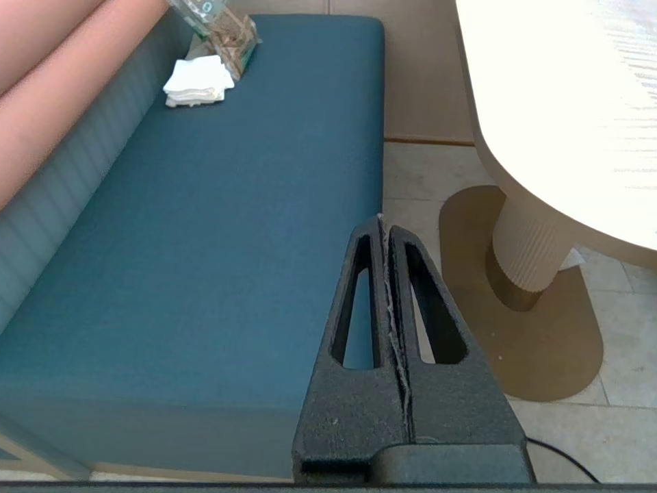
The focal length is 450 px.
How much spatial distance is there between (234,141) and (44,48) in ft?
1.146

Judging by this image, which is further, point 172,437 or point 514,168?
point 172,437

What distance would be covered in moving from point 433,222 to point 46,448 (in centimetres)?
109.4

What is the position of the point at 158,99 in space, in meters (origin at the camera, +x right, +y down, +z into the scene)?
(-0.382, -0.332, 1.020)

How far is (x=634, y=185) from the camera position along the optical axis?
37.4cm

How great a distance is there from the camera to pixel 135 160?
2.873 ft

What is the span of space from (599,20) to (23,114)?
0.787 m

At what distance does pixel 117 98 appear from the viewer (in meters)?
0.880

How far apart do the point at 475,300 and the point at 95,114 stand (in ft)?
3.099

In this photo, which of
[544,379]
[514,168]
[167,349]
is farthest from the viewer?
[544,379]

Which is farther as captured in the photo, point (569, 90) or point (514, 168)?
point (569, 90)

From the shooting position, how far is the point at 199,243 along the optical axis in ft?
2.391

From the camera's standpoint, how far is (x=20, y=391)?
60.3 centimetres

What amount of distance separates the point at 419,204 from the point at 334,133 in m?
0.595

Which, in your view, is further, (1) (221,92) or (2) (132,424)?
(1) (221,92)

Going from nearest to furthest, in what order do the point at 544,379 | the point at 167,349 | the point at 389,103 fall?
the point at 167,349
the point at 544,379
the point at 389,103

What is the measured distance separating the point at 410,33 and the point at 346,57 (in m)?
0.359

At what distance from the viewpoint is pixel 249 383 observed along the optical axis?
1.889 feet

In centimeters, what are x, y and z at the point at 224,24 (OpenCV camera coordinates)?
(-24.0, -51.8, 104.8)

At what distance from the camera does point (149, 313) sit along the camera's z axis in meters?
0.645

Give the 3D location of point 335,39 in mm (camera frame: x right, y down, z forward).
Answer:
(21, -560, 1208)

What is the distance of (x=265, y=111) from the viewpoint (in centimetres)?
98.2

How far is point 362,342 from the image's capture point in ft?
2.050
